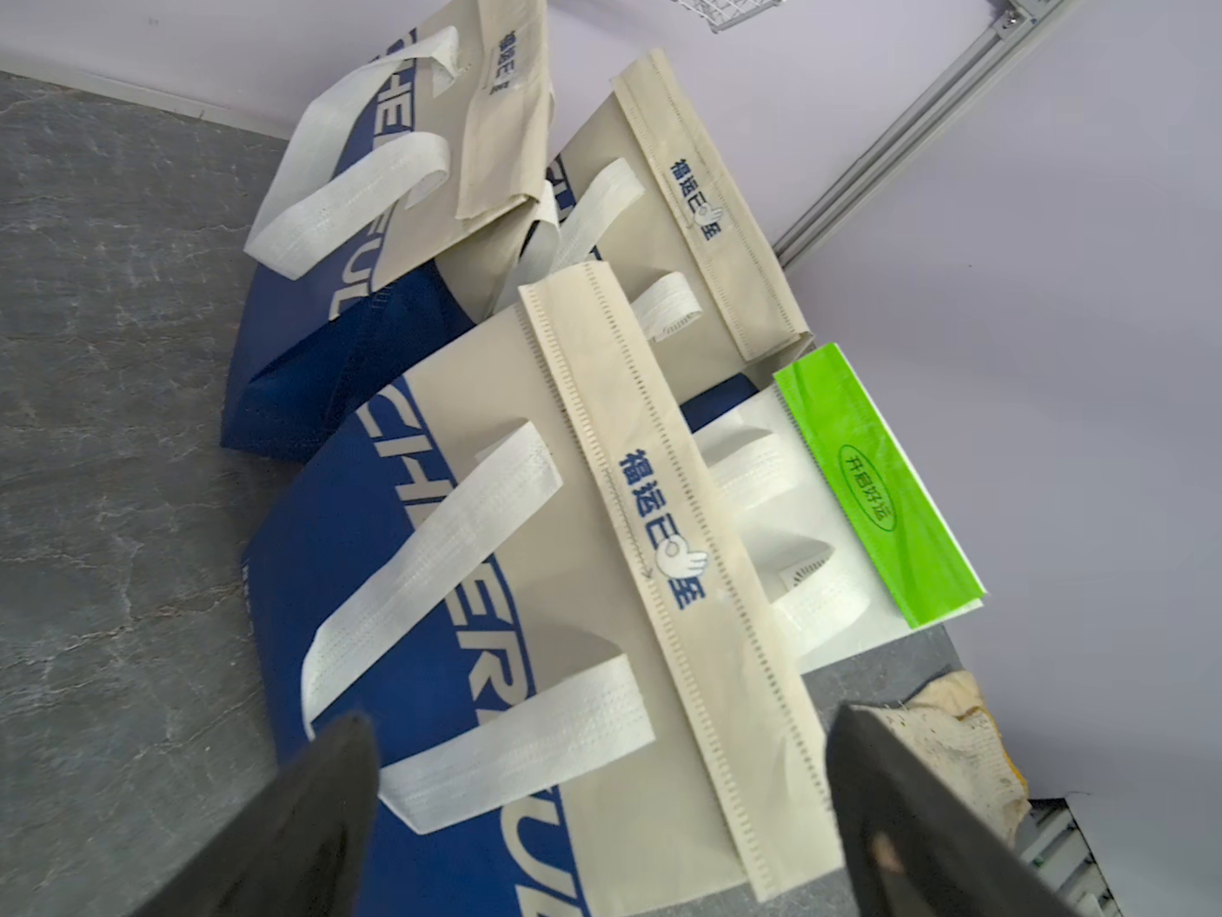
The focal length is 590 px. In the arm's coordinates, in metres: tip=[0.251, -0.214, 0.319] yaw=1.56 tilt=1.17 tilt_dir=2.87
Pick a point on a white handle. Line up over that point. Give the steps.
White handle: pixel (314, 211)
Spot straight below the gripper: (292, 835)
Gap right in the image ≈ -0.078 m (as if seen from straight overhead; perspective puts the point's pixel right of the landing spot)
Gap up in the image ≈ 0.217 m
Image right, in the arm's axes = (cos(yaw), sin(yaw)) = (cos(1.56), sin(1.56)) = (0.011, 1.000)
Image up, in the arm's axes = (-sin(yaw), cos(yaw)) = (-1.000, 0.011)
Move = gap right × image right + gap up × image up = -0.078 × (0.011, 1.000) + 0.217 × (-1.000, 0.011) = (-0.218, -0.076) m
New position = tip + move = (0.251, -0.214) + (-0.218, -0.076) = (0.033, -0.290) m
Length of the move = √((-0.218)² + (-0.076)²) = 0.231 m
Already lined up (within 0.02 m)? 0.231 ≥ 0.02, so no
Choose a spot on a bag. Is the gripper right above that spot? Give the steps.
Bag: pixel (580, 693)
Spot straight below the gripper: (292, 835)
Gap right in the image ≈ 0.046 m
Gap up in the image ≈ 0.028 m
Image right, in the arm's axes = (cos(yaw), sin(yaw)) = (cos(1.56), sin(1.56)) = (0.011, 1.000)
Image up, in the arm's axes = (-sin(yaw), cos(yaw)) = (-1.000, 0.011)
Move = gap right × image right + gap up × image up = 0.046 × (0.011, 1.000) + 0.028 × (-1.000, 0.011) = (-0.027, 0.046) m
New position = tip + move = (0.251, -0.214) + (-0.027, 0.046) = (0.224, -0.168) m
Length of the move = √((-0.027)² + 0.046²) = 0.053 m
Lined up (within 0.02 m)? 0.053 ≥ 0.02, so no
